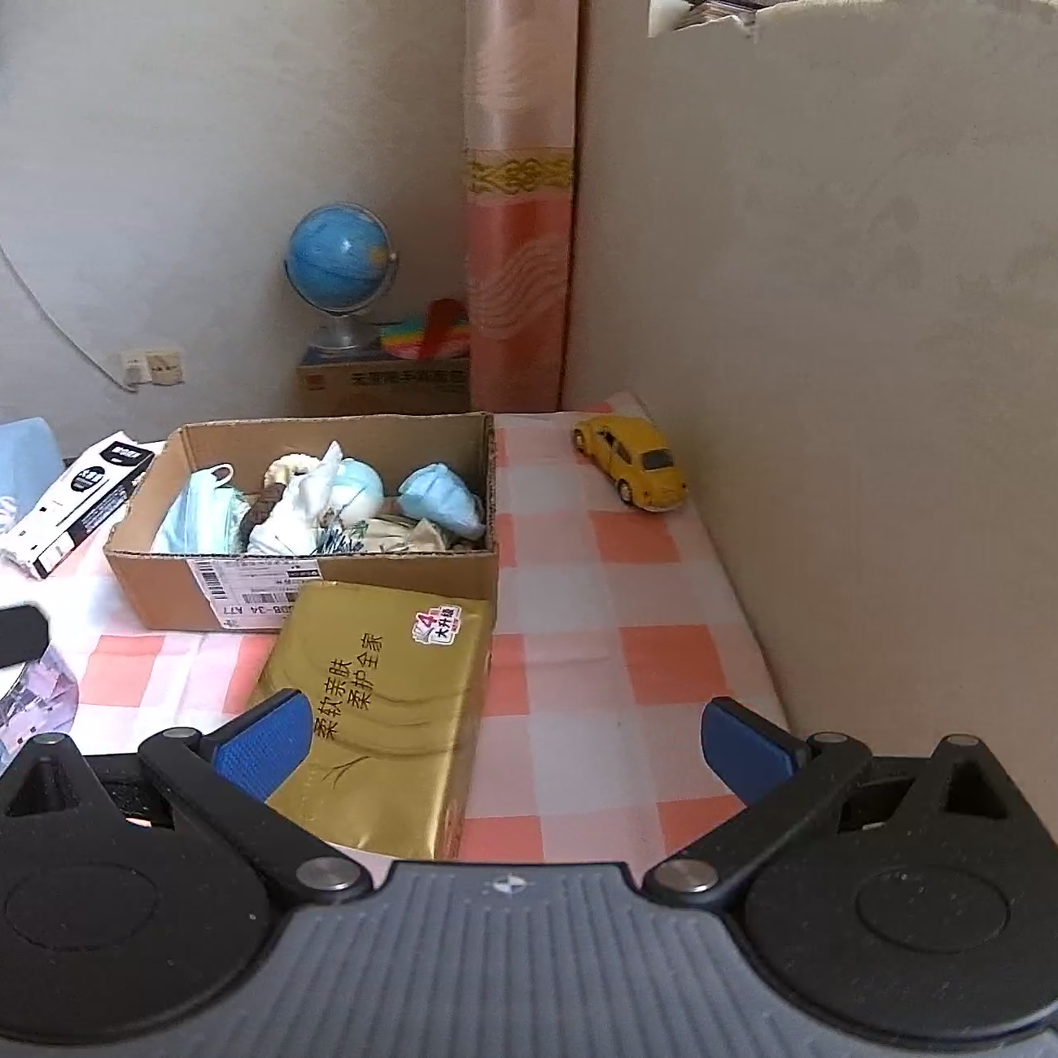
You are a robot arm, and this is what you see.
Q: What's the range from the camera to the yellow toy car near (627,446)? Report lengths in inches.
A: 17.1 inches.
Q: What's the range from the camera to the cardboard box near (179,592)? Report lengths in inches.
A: 12.1 inches.
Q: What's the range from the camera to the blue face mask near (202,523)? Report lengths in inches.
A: 12.8 inches.
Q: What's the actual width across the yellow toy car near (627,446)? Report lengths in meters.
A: Best guess: 0.050 meters.
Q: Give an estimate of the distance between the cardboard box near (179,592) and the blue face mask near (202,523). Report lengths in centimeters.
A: I get 4.4 centimeters.
